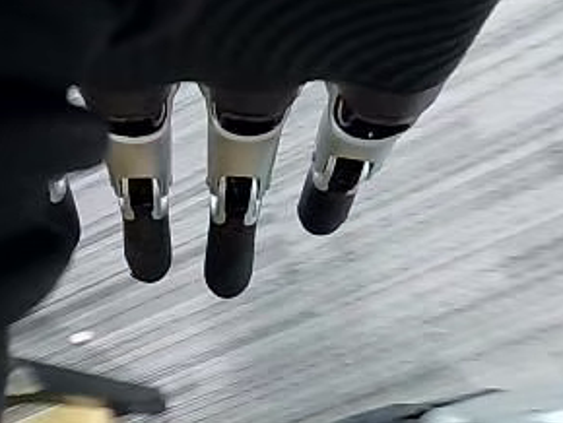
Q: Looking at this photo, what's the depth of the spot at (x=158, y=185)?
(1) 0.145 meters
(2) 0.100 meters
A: 1
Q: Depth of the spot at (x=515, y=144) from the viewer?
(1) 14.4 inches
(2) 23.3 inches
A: 2
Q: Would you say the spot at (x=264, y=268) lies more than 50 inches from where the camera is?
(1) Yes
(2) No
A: 2
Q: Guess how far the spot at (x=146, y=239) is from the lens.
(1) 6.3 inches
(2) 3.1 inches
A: 1
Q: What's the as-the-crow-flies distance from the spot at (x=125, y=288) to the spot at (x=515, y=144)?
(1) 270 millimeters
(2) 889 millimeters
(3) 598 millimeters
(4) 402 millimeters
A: 4
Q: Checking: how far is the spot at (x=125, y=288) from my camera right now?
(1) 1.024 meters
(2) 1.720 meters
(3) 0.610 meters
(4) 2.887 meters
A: 3
